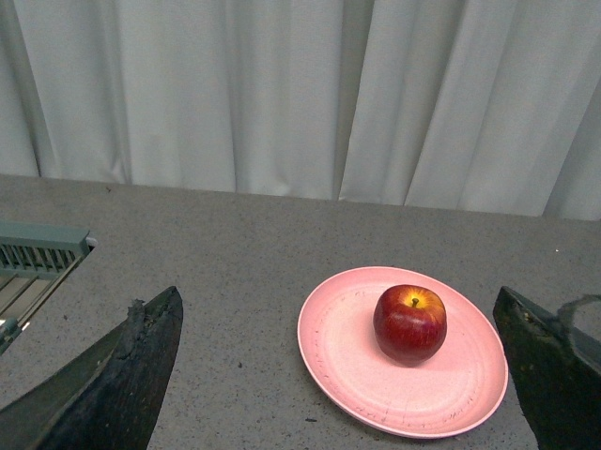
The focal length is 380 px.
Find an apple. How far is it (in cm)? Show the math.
Position in the image: (409, 313)
Edge pixels: (409, 285), (409, 365)
Apparent span = 365 − 285 = 80 px
True span ≈ 8.4 cm
Depth = focal length × true span ÷ apparent span = 380 × 8.4 ÷ 80 = 39.9 cm
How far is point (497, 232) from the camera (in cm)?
66.9
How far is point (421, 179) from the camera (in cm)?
69.3
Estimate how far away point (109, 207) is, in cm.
68.4
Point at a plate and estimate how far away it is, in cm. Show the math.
Position in the image: (441, 397)
Edge pixels: (304, 303), (500, 401)
Apparent span = √((500 − 304)² + (401 − 303)²) = 219 px
True span ≈ 22.4 cm
Depth = focal length × true span ÷ apparent span = 380 × 22.4 ÷ 219 = 38.9 cm
